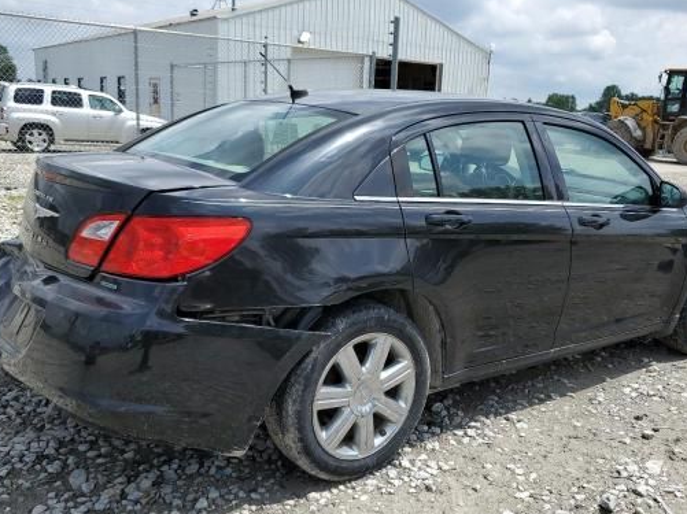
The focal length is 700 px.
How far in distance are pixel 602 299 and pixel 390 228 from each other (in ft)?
5.32

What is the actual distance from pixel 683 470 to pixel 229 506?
207 centimetres

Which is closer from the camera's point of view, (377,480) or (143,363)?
(143,363)

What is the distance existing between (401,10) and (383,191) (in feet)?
91.2

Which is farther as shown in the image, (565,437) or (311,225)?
(565,437)

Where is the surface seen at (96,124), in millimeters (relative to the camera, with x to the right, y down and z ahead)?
(-6030, -3250, 17595)

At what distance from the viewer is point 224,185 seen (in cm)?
268

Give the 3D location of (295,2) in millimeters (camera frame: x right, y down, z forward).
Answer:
(-1712, -9158, 25610)

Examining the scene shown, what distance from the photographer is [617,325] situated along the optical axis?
403 centimetres

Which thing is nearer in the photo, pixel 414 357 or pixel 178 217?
pixel 178 217

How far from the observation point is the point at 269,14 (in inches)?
988

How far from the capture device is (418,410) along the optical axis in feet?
10.2

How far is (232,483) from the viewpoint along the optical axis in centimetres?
291

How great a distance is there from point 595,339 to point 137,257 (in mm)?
2616

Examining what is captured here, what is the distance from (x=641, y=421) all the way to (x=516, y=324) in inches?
37.7

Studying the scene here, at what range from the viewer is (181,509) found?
273 cm

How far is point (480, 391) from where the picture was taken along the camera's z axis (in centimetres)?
394

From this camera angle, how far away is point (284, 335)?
2.60 m

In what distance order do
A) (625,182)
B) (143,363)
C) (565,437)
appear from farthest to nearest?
(625,182) → (565,437) → (143,363)

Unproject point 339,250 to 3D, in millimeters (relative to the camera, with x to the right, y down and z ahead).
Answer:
(-15, -26, 2729)

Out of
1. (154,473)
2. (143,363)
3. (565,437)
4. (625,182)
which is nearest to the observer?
(143,363)

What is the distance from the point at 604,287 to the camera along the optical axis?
3.82 metres

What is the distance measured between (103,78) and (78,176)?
3541cm
